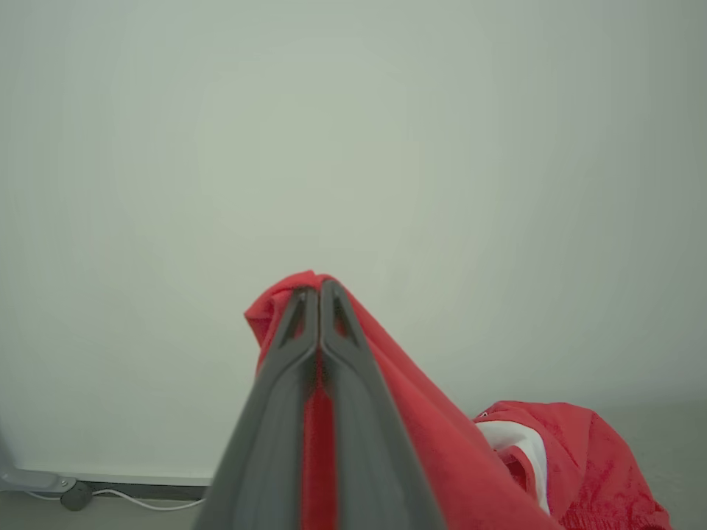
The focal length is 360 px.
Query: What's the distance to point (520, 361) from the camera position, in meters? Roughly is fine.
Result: approx. 0.63 meters
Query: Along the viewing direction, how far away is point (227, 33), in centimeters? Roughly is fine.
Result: approx. 49 centimeters
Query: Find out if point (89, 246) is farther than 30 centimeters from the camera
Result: yes
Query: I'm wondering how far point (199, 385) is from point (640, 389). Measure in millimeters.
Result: approx. 745 millimeters
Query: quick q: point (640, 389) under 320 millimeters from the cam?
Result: no
